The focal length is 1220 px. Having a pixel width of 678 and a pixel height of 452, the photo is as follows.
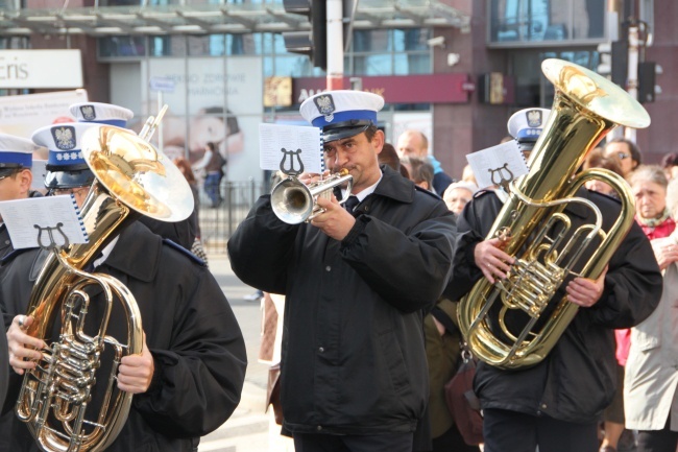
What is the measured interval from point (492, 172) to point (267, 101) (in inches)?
855

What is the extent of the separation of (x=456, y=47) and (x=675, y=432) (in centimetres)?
1964

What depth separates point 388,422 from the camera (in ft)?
13.9

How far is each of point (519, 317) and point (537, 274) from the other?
0.29 meters

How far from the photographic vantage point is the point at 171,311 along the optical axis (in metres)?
3.66

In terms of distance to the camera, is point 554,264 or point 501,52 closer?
point 554,264

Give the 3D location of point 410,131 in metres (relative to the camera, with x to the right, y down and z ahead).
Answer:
(0.54, -0.72, 9.23)

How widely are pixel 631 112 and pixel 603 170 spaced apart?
10.0 inches

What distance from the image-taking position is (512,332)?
5117 millimetres

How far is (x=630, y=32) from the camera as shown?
14609 mm

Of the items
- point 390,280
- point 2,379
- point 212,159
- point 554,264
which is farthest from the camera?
point 212,159

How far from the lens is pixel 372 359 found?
13.9ft

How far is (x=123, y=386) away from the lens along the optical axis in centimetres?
342

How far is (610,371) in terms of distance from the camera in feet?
16.7

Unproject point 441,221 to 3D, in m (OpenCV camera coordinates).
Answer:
(0.38, -0.02, 4.52)

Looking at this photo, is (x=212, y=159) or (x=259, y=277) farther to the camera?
(x=212, y=159)

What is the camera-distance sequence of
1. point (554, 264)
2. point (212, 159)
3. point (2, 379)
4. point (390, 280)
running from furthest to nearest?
1. point (212, 159)
2. point (554, 264)
3. point (390, 280)
4. point (2, 379)

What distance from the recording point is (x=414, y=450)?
191 inches

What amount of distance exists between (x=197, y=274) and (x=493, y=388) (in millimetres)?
1800

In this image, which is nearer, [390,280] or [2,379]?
[2,379]

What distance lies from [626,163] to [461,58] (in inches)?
652

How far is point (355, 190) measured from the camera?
449 centimetres

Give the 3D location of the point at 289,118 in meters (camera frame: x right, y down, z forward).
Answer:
(-1.08, -2.33, 26.55)
